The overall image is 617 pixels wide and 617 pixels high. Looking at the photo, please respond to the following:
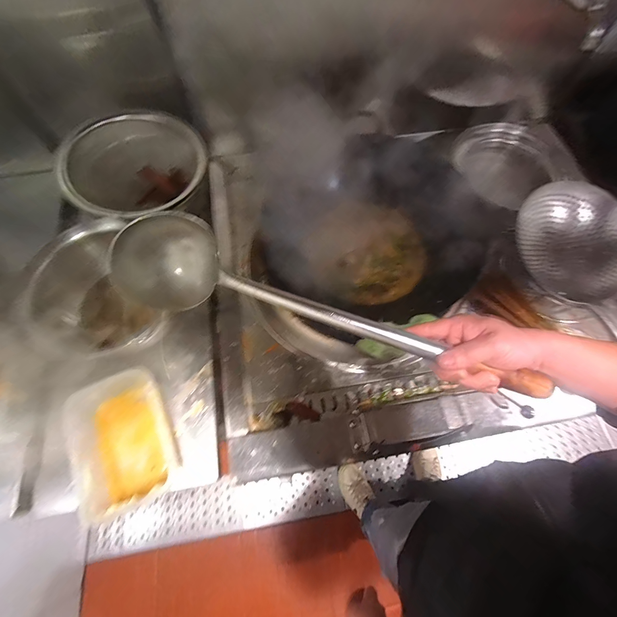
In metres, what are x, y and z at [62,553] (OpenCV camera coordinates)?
(-0.864, 0.858, 1.084)

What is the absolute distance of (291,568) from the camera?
1.14 m

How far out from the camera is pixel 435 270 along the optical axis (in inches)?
24.54

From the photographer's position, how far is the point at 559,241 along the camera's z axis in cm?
75.2

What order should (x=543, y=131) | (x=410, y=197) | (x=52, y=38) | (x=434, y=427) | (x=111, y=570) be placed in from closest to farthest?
(x=434, y=427), (x=410, y=197), (x=52, y=38), (x=543, y=131), (x=111, y=570)

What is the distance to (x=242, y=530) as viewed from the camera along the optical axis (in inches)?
46.31

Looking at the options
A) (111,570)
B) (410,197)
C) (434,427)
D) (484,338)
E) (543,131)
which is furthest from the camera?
(111,570)

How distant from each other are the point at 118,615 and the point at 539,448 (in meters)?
1.77

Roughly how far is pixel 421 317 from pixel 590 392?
22.7cm

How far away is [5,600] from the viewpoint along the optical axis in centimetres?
89.9

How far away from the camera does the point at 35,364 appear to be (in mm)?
574

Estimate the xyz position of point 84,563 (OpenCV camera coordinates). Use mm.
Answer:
(-820, 934, 1131)

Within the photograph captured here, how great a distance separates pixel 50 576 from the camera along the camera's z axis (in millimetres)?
1032

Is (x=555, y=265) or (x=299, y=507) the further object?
(x=299, y=507)

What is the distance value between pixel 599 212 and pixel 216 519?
152.6 centimetres

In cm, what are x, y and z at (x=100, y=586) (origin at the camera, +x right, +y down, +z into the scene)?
(-75.8, 101.4, 112.6)

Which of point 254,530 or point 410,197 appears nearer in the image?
point 410,197

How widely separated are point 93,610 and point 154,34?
1.74m

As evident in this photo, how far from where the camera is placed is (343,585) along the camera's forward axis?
107.9 cm

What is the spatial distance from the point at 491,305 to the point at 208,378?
0.63 m

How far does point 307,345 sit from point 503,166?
77.3 centimetres

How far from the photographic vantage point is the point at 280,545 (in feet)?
3.80

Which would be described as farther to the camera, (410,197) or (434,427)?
(410,197)
